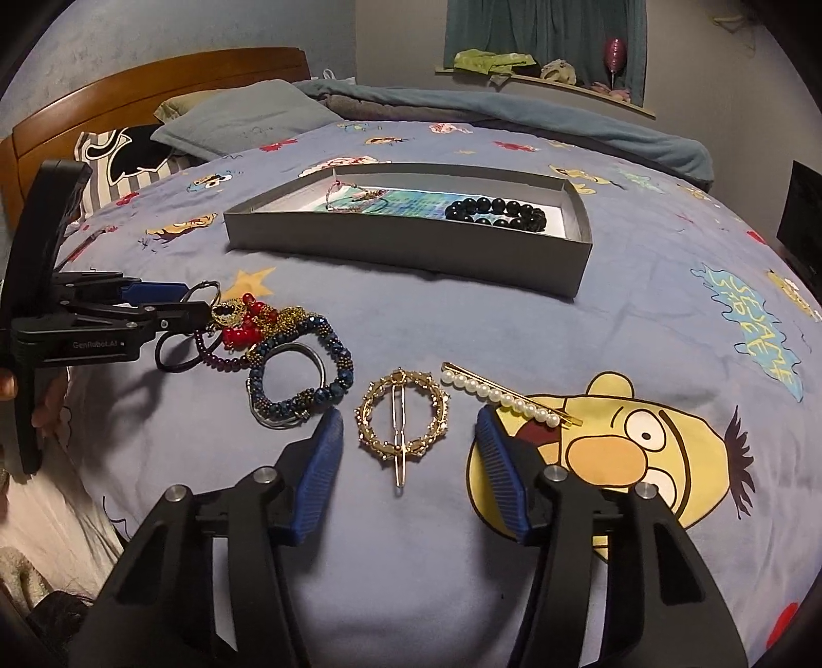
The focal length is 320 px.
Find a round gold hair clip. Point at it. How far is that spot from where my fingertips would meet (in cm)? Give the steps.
Where the fingertips would meet: at (409, 424), depth ≈ 12.9 cm
Round gold hair clip: at (398, 379), depth ≈ 13.9 cm
Forward = object depth - fingertip depth = 13.9 - 12.9 = 1.0 cm
Right of the fingertips ≈ -0.5 cm
Down from the fingertips ≈ -1.8 cm
Straight-line distance = √(forward² + right² + down²) = √(1.0² + (-0.5)² + (-1.8)²) = 2.1 cm
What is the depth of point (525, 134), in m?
0.923
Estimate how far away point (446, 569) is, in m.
0.086
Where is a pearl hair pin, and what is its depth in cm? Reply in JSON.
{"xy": [458, 376], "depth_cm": 13.6}
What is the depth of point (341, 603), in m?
0.077
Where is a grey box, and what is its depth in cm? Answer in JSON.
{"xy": [543, 263], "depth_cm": 16.2}
